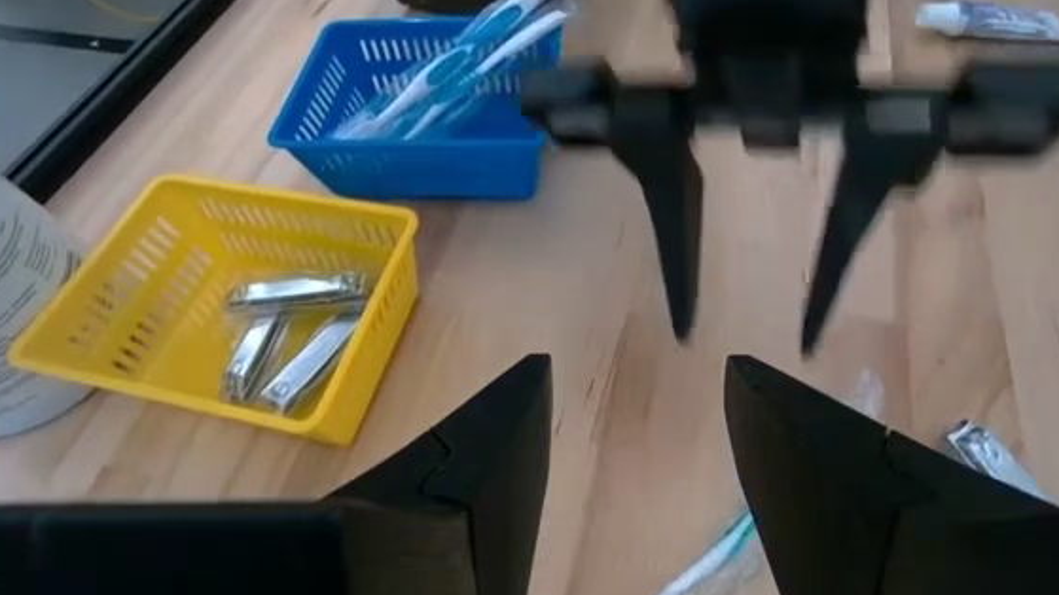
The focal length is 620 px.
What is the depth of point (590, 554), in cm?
25.9
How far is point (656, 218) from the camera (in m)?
0.219
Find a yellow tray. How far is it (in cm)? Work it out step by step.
Position in the image: (133, 332)
Endpoints: (88, 260), (399, 333)
Span in pixels = √((399 - 88)² + (333 - 260)²) = 319 px
Actual span ≈ 15.1 cm
Depth = focal length × actual span / span in pixels = 620 × 15.1 / 319 = 29.3 cm
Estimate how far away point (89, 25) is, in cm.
203.2
